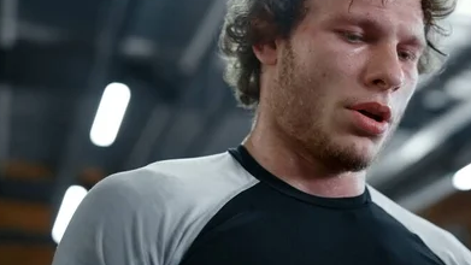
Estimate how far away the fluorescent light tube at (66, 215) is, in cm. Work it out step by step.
Endpoints: (82, 186), (52, 239)
Real size ≈ 42.0 cm
Apparent size = sqrt((82 - 52)^2 + (239 - 186)^2) = 61 px
Focal length ≈ 1000 px
Depth = focal length * real size / apparent size = 1000 * 42.0 / 61 = 688.5 cm
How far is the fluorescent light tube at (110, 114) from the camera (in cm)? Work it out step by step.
Endpoints: (121, 82), (98, 146)
Real size ≈ 35.3 cm
Apparent size = sqrt((121 - 98)^2 + (146 - 82)^2) = 68 px
Depth = focal length * real size / apparent size = 1000 * 35.3 / 68 = 519.1 cm
